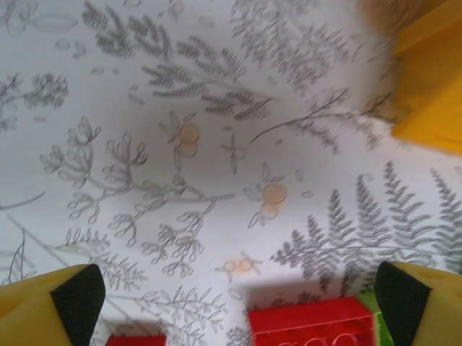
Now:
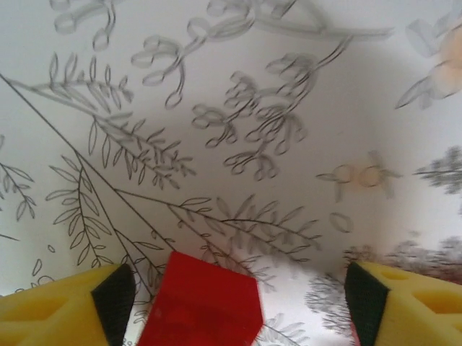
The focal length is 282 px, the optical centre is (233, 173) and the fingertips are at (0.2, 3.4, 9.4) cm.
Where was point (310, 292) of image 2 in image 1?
[228, 341]
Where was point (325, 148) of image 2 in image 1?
[216, 254]
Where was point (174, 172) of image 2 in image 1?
[135, 280]
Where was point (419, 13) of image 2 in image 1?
[246, 184]
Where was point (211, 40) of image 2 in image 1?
[147, 211]
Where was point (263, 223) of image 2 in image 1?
[190, 302]
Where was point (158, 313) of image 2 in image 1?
out of view
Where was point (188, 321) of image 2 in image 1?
out of view
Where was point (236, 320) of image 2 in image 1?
out of view
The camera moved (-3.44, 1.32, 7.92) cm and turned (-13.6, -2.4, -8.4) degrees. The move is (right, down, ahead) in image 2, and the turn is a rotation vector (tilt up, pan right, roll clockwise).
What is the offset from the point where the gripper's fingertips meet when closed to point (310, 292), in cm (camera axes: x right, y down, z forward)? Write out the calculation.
In image 1: (228, 341)
Lens distortion: small
Without the rotation = (228, 341) rotated by (13.6, 2.4, 8.4) degrees = (222, 259)
Disparity in x = 222 - 310 = -88 px
Pixels from centre = 222 - 233 = -11 px
Depth = (focal length * move right - pixels from centre * move ahead) / disparity = (282 * (-3.44) - (-11) * 7.92) / (-88) = (-970.08 - (-87.12)) / (-88) = -882.96 / (-88) = 10.0 cm
Right of the camera = (x - centre x) * depth / focal length = (310 - 233) * 10.0 / 282 = 2.7 cm
Down from the camera = (y - centre y) * depth / focal length = (292 - 173) * 10.0 / 282 = 4.2 cm
From the fingertips = (right, down, depth) - fingertips = (2.7, 4.2, 10.0) - (0.2, 3.4, 9.4) = (2.5, 0.8, 0.6) cm
Between the fingers? maybe
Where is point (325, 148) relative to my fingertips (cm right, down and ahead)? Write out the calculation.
In image 1: (216, 254)
Lens distortion: small
Without the rotation = (216, 254) rotated by (13.6, 2.4, 8.4) degrees = (222, 183)
Disparity in x = 222 - 325 = -103 px
Pixels from centre = 222 - 233 = -11 px
Depth = (focal length * move right - pixels from centre * move ahead) / disparity = (282 * (-3.44) - (-11) * 7.92) / (-103) = (-970.08 - (-87.12)) / (-103) = -882.96 / (-103) = 8.6 cm
Right of the camera = (x - centre x) * depth / focal length = (325 - 233) * 8.6 / 282 = 2.8 cm
Down from the camera = (y - centre y) * depth / focal length = (148 - 173) * 8.6 / 282 = -0.8 cm
From the fingertips = (right, down, depth) - fingertips = (2.8, -0.8, 8.6) - (0.2, 3.4, 9.4) = (2.6, -4.2, -0.8) cm
Between the fingers? no
